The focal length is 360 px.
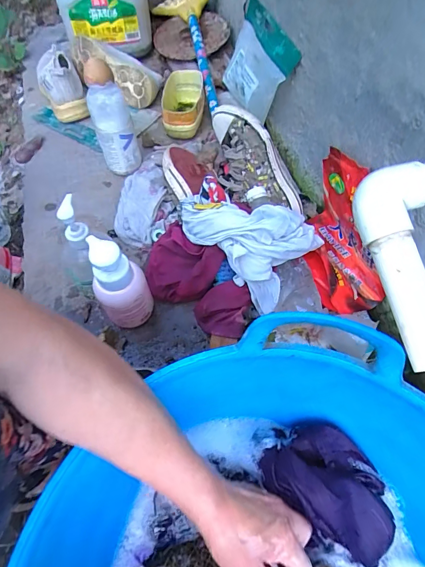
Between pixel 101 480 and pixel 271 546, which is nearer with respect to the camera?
pixel 271 546

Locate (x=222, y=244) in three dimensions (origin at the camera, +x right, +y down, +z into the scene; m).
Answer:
(0.014, -0.053, 0.495)

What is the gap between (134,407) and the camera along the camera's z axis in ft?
0.831

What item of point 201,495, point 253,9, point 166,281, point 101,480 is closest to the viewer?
point 201,495

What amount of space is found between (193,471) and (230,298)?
253 mm

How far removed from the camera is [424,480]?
1.132 feet

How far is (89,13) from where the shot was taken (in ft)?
2.586

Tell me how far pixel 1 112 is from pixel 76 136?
30.1 centimetres

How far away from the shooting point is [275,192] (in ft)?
1.896

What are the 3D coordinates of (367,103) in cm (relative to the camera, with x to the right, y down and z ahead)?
(20.4, -23.6, 47.2)

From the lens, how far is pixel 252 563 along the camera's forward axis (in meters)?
0.287

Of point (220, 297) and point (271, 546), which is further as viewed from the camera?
point (220, 297)

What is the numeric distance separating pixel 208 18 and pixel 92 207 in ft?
2.014

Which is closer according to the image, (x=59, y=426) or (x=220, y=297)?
(x=59, y=426)

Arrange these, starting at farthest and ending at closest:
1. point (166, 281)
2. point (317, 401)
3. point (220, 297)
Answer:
point (166, 281) > point (220, 297) > point (317, 401)

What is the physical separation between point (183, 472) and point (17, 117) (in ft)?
3.022

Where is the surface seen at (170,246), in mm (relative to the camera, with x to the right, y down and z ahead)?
(-63, -56, 551)

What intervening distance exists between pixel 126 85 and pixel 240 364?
0.695m

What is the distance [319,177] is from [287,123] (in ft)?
0.543

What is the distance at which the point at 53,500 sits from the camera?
0.935 ft

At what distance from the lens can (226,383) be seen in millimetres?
366

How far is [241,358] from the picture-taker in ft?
1.101

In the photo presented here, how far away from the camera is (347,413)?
0.373m
